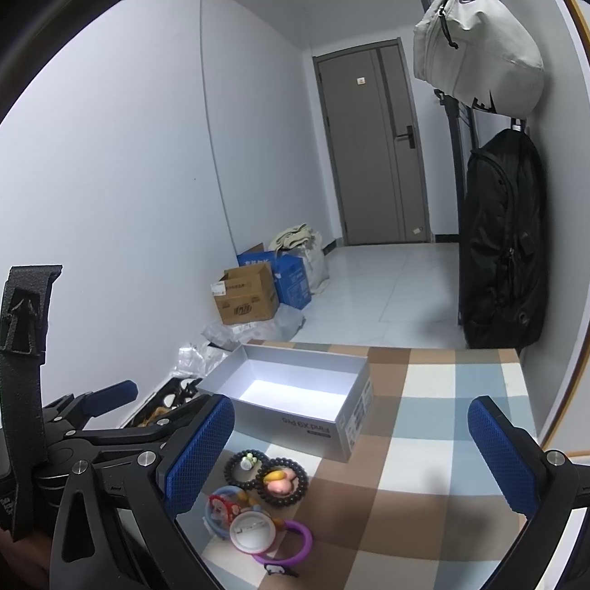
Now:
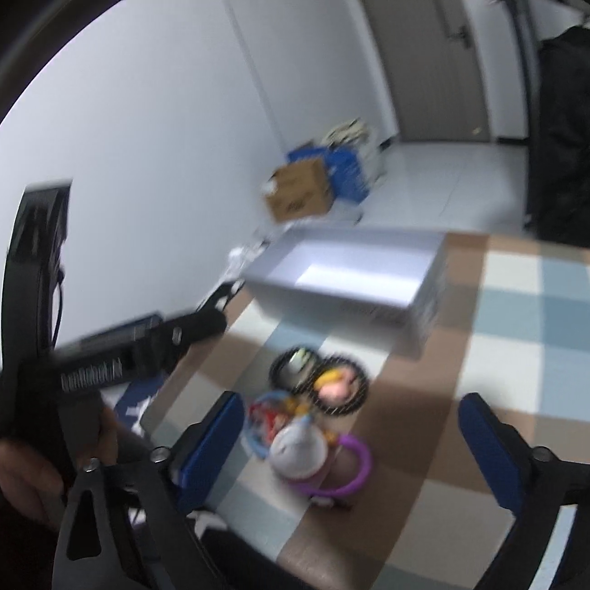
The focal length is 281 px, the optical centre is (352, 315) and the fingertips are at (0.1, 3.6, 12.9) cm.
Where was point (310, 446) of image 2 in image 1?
[262, 527]
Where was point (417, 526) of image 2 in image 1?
[356, 583]
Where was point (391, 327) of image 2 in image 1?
[322, 436]
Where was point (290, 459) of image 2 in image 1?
[246, 536]
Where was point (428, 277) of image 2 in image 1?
[352, 395]
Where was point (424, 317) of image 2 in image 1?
[350, 427]
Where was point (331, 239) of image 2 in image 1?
[273, 358]
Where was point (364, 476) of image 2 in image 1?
[307, 549]
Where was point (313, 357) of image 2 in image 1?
[260, 460]
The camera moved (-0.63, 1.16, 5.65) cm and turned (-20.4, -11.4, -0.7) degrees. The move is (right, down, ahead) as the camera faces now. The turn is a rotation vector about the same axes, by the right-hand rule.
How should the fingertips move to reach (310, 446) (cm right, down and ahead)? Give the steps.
Same point in image 1: (262, 527)
Lens distortion: too large to triangulate
Depth by eye ≈ 16.8 cm
Right of the camera ≈ -2.8 cm
Down from the camera ≈ 8.5 cm
From the fingertips = (right, down, depth) − fingertips = (-2.8, 8.5, 16.8) − (0.1, 3.6, 12.9) = (-2.9, 4.9, 3.9) cm
If I closed now, would that point be between the fingertips? no
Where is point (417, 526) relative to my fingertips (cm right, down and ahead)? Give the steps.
Same point in image 1: (356, 583)
Lens distortion: too large to triangulate
Depth by eye ≈ 13.0 cm
Right of the camera ≈ 3.9 cm
Down from the camera ≈ 12.6 cm
From the fingertips = (right, down, depth) − fingertips = (3.9, 12.6, 13.0) − (0.1, 3.6, 12.9) = (3.8, 9.0, 0.1) cm
If I closed now, would that point be between the fingertips? no
